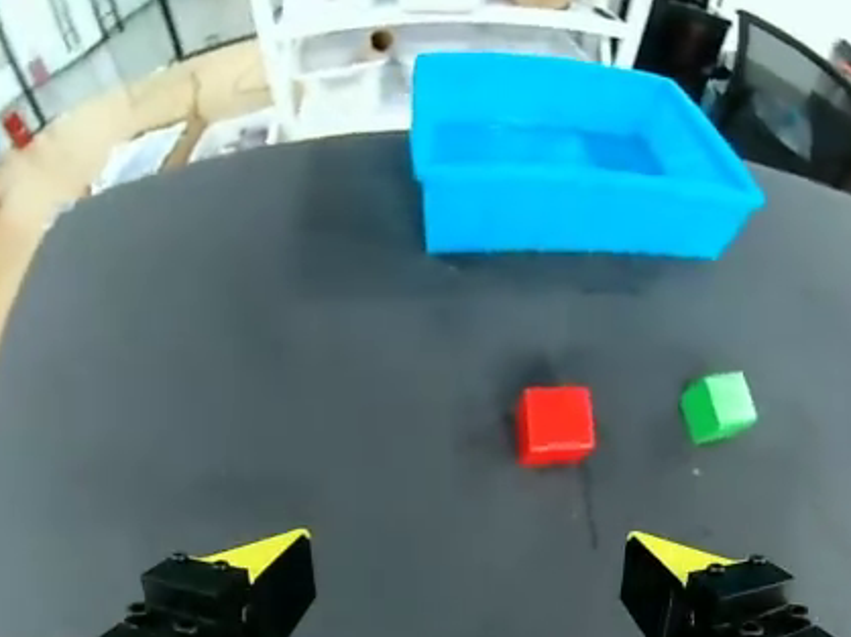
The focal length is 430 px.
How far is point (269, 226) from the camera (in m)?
0.271
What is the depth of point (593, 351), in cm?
24.2
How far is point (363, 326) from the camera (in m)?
0.240
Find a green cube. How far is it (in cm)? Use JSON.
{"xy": [719, 410], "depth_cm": 20.1}
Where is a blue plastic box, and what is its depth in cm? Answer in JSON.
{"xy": [542, 155], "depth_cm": 31.4}
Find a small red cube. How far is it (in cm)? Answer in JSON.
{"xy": [556, 416], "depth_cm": 19.3}
